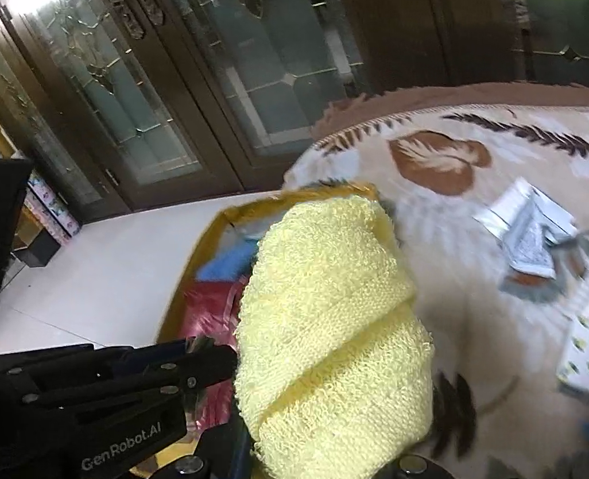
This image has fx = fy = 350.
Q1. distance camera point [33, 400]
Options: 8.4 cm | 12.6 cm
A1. 8.4 cm

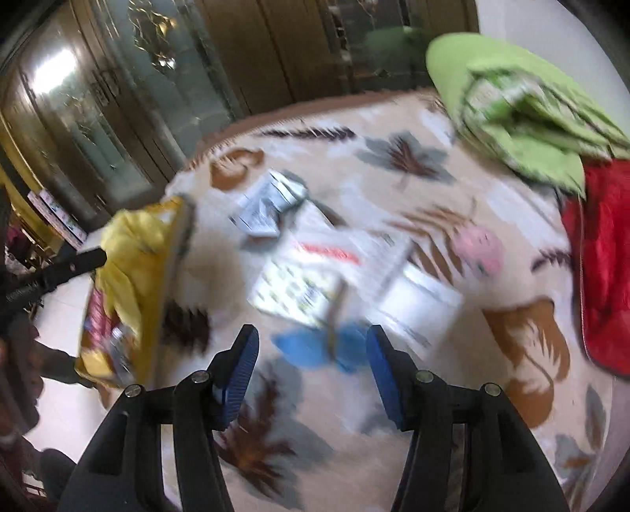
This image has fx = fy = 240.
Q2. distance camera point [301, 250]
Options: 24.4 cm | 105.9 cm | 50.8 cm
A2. 24.4 cm

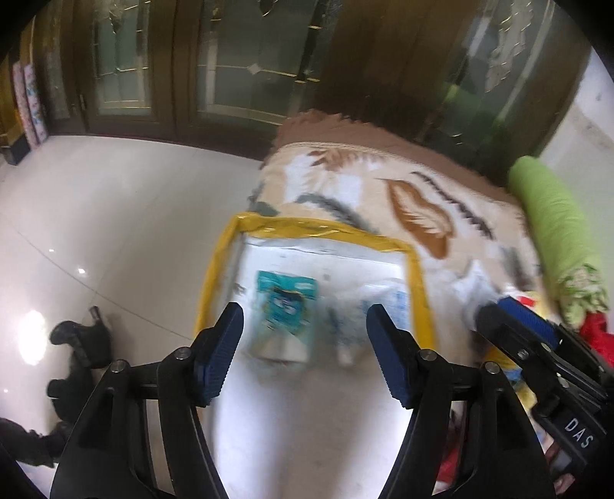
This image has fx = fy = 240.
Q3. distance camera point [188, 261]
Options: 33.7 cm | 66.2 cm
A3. 66.2 cm

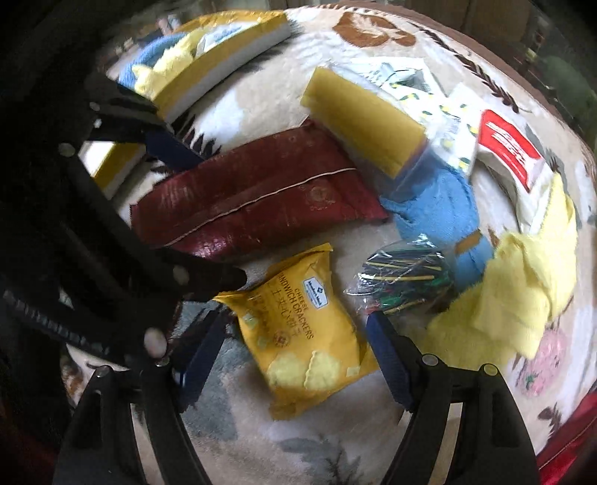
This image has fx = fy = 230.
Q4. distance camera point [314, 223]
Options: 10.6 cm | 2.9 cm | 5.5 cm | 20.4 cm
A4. 10.6 cm

